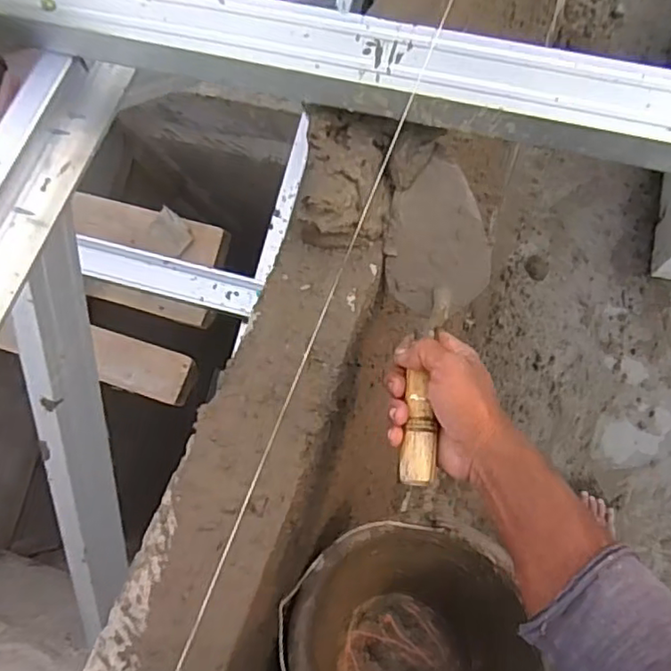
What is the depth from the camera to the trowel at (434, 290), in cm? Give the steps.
Edge pixels: (432, 155), (432, 478)
Real size parallel to the image plane ≈ 28.0 cm
Size in the image = 478 - 155 = 323 px
Focal length ≈ 610 px
Distance = focal length × real size / size in the image = 610 × 28.0 / 323 = 52.9 cm
